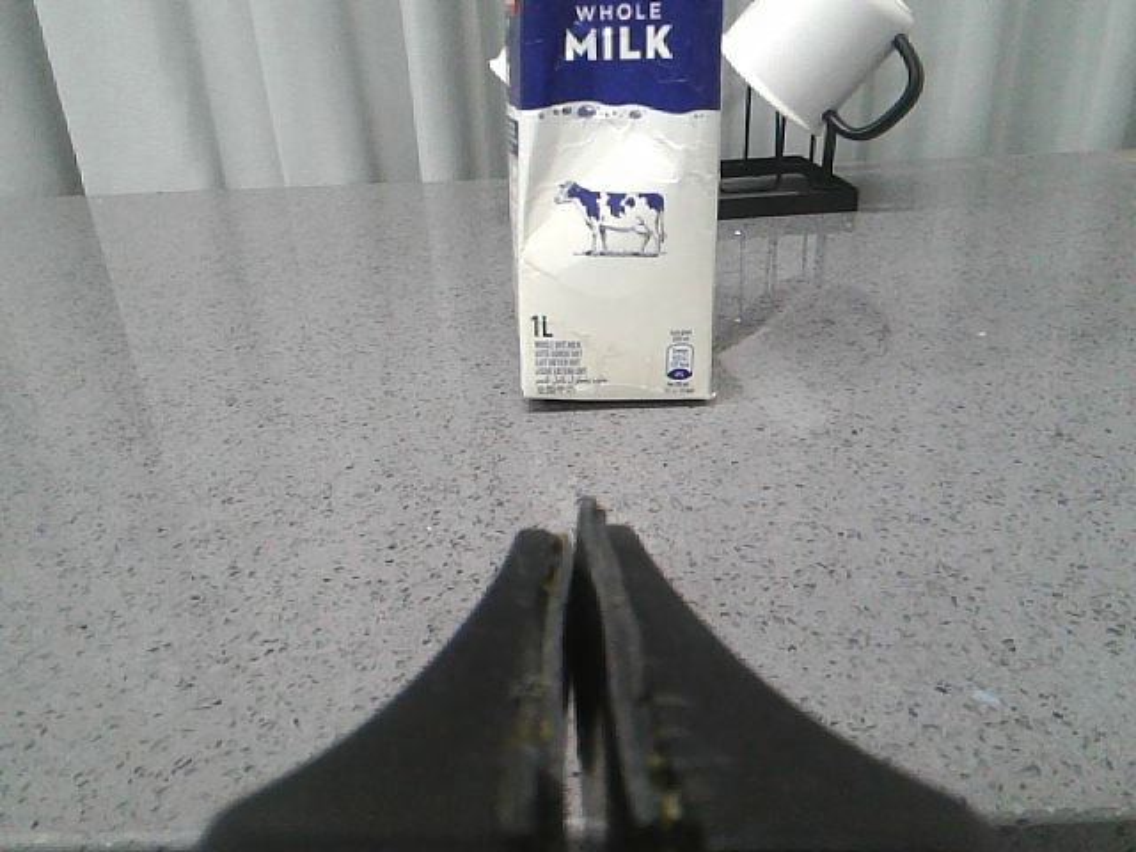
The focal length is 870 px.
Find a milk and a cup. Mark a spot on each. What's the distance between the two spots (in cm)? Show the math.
Milk: at (613, 80), depth ≈ 29.2 cm
Cup: at (803, 52), depth ≈ 52.3 cm
Difference in the image plane ≈ 15.8 cm
Depth difference = 52.3 - 29.2 = 23.1 cm
Straight-line distance = sqrt(difference in the image plane^2 + depth difference^2) = sqrt(15.8^2 + 23.1^2) = 28.0 cm
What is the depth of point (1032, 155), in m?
0.72
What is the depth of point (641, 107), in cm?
29.4
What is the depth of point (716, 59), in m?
0.29
